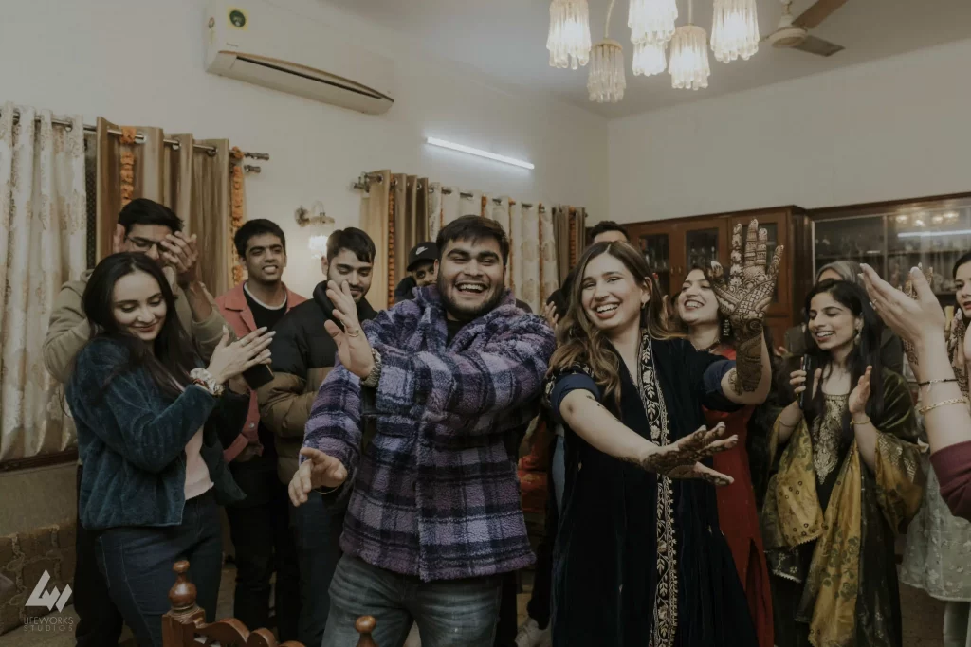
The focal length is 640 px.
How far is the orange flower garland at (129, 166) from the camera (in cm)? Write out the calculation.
Edges: (128, 126), (125, 204)
Real span ≈ 34.9 cm
Span in pixels = √((128 − 125)² + (204 − 126)²) = 78 px
Depth = focal length × real span ÷ span in pixels = 640 × 34.9 ÷ 78 = 286.4 cm
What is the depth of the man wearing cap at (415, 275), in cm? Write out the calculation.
Edges: (430, 240), (408, 298)
Real span ≈ 26.3 cm
Span in pixels = √((430 − 408)² + (298 − 240)²) = 62 px
Depth = focal length × real span ÷ span in pixels = 640 × 26.3 ÷ 62 = 271.5 cm
